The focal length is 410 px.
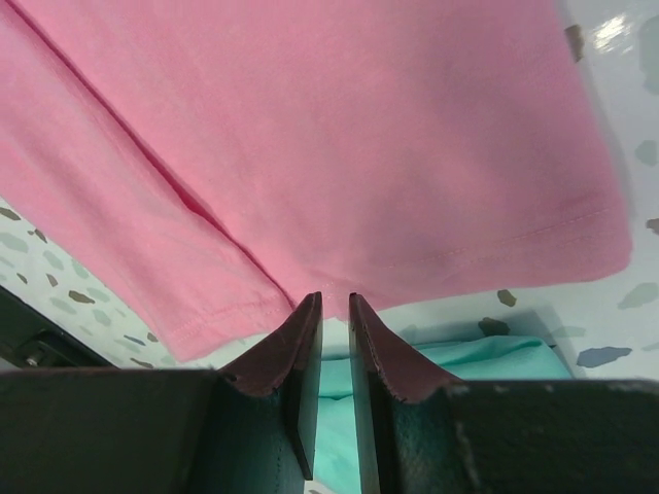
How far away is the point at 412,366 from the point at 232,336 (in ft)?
0.565

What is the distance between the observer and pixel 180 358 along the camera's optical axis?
0.257 m

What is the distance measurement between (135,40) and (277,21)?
0.171 ft

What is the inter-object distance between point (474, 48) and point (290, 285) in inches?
5.00

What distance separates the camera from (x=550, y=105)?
0.112m

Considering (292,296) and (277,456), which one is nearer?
(277,456)

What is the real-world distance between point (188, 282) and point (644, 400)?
0.208m

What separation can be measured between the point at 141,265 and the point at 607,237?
0.210 m

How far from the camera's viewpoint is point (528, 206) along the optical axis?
5.29 inches

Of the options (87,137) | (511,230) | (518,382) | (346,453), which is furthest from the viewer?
(346,453)

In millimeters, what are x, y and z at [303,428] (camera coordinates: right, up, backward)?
(-7, -34, -78)

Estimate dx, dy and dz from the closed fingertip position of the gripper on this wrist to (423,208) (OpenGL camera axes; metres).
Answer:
(0.032, 0.034, 0.003)

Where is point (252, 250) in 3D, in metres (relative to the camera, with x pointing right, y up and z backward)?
(-0.039, 0.001, -0.187)

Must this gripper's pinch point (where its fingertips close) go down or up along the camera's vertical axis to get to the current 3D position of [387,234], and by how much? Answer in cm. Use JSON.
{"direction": "up", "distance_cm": 2.5}

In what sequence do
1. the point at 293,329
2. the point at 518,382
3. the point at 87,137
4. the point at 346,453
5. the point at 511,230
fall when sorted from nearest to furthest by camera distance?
1. the point at 518,382
2. the point at 293,329
3. the point at 511,230
4. the point at 87,137
5. the point at 346,453

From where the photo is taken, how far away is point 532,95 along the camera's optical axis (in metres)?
0.111

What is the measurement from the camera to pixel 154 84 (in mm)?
142

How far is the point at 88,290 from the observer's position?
0.255 metres

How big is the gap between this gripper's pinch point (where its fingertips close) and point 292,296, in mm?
55

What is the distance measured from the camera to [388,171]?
140 mm

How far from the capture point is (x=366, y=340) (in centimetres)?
9.7

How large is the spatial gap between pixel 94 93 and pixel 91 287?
0.143 m

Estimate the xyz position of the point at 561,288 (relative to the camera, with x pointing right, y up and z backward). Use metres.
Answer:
(0.085, -0.013, -0.153)

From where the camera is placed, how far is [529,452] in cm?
3.0

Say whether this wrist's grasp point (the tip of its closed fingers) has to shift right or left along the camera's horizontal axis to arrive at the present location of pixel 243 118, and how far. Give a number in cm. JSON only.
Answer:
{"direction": "left", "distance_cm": 3.2}

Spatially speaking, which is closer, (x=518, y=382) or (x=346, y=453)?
(x=518, y=382)

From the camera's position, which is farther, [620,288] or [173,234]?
[173,234]
